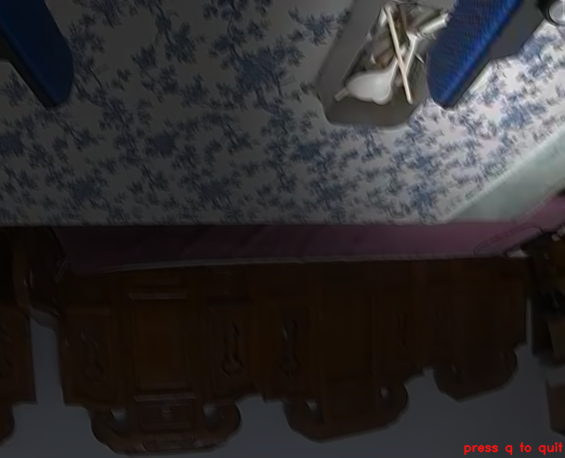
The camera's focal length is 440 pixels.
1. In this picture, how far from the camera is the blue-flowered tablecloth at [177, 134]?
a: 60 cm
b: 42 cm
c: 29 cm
a
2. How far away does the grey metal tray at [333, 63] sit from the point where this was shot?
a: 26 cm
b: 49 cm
b
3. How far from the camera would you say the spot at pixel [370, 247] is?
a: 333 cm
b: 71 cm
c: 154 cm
c
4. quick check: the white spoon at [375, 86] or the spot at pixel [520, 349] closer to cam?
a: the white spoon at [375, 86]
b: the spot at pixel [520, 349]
a
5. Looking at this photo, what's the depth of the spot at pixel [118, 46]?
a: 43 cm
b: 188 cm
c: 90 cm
a
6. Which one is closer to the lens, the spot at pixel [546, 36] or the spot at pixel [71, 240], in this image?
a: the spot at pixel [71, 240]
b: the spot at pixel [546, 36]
b
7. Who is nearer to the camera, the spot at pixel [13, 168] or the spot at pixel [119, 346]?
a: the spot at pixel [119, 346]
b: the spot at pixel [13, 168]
b
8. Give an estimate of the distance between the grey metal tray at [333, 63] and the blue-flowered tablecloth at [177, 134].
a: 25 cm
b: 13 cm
a
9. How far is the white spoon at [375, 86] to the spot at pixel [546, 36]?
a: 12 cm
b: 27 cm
b
